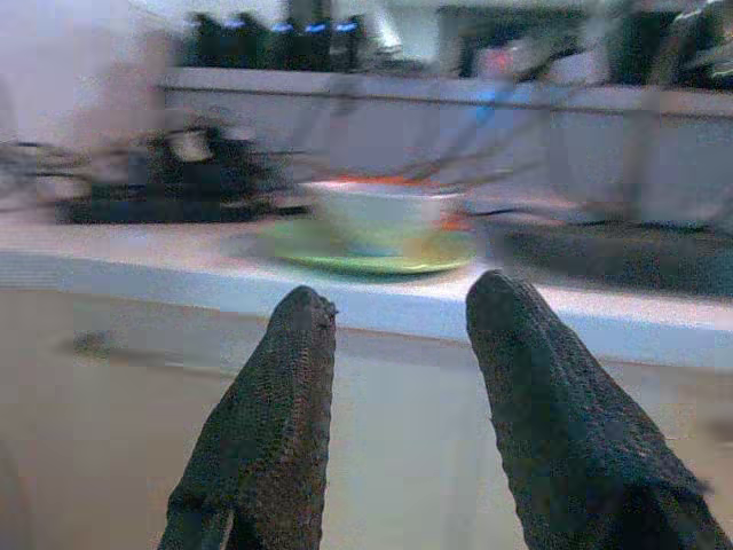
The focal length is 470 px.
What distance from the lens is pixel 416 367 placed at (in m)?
0.391

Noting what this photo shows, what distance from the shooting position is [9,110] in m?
0.582

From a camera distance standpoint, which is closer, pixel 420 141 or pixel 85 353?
pixel 85 353

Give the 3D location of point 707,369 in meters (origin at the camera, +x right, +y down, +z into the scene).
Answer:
(0.254, 0.071, 0.346)

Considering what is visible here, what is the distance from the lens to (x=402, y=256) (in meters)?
0.469

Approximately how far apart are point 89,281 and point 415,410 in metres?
0.311

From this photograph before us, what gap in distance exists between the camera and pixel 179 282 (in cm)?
39.5

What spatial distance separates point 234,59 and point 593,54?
644 mm

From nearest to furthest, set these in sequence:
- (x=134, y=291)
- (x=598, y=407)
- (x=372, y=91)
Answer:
(x=598, y=407) → (x=134, y=291) → (x=372, y=91)

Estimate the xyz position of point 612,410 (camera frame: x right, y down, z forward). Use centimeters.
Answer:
(3.2, 1.8, 6.2)

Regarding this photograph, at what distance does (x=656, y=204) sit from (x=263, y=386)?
0.932 metres

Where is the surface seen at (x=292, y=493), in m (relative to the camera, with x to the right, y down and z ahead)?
(-0.010, 0.029, 0.062)

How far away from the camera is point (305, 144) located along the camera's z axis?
2.862 feet

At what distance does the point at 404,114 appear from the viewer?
826mm

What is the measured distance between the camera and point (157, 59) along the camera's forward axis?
868 mm

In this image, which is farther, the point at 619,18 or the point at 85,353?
the point at 619,18

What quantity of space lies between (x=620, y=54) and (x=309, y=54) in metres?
0.578

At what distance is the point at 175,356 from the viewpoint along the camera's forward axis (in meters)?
0.422

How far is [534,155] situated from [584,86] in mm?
131

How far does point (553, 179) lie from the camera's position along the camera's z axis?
823 mm

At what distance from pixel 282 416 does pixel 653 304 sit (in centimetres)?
40.7

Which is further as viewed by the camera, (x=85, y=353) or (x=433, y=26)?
(x=433, y=26)

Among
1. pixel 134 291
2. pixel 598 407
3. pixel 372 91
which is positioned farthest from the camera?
pixel 372 91
